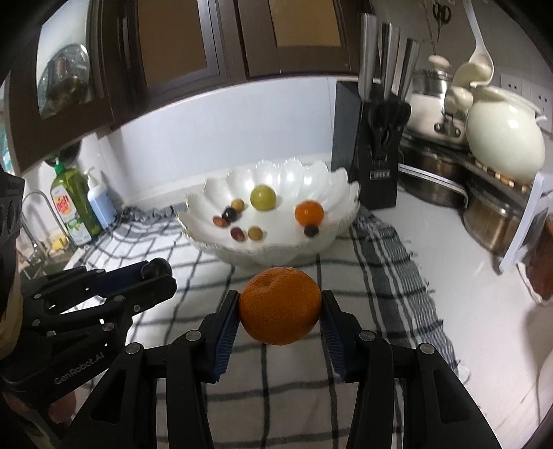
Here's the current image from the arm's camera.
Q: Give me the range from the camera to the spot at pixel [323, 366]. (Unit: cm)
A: 17.1 cm
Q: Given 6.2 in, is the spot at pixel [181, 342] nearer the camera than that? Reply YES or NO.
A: YES
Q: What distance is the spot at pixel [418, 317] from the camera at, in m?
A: 0.184 m
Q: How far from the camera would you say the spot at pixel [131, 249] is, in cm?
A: 36.8 cm
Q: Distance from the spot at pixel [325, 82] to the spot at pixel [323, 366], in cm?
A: 51.0 cm
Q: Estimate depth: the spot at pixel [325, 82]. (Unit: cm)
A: 37.1 cm
